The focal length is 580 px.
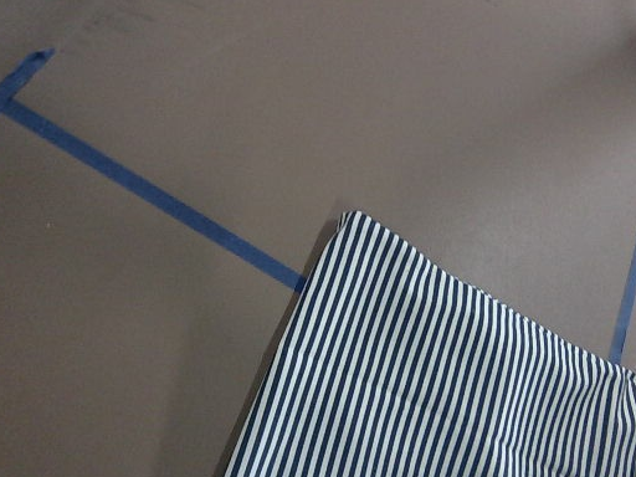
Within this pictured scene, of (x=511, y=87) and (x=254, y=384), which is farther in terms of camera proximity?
(x=511, y=87)

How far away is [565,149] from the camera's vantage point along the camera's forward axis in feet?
1.395

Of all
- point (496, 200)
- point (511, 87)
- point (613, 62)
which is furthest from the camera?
point (613, 62)

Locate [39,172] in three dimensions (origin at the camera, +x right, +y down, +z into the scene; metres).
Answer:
(-0.146, -0.035, 0.310)

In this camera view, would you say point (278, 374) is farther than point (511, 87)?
No

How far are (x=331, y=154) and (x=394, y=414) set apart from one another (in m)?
0.162

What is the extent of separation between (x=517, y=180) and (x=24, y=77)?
1.032 feet

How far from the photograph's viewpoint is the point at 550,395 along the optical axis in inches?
13.84

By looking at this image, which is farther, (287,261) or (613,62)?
(613,62)

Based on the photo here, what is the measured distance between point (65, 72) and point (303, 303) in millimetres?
186

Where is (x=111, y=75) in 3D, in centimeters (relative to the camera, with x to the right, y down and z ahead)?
(-11.9, -9.4, 33.9)

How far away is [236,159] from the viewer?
0.346 m

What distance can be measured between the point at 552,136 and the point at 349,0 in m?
0.178

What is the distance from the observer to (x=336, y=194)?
0.357 m

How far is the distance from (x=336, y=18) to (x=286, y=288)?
19.6cm

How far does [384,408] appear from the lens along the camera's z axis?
0.320 metres

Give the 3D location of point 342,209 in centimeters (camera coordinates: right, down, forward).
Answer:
(1.5, -1.8, 35.6)

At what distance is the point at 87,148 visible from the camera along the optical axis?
12.67 inches

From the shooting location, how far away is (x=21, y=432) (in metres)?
0.271

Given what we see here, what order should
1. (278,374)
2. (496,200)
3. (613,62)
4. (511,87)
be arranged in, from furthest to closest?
(613,62) > (511,87) > (496,200) > (278,374)

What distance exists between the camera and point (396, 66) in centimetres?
40.3

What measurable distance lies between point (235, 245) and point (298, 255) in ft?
0.121

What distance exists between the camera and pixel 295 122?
366mm
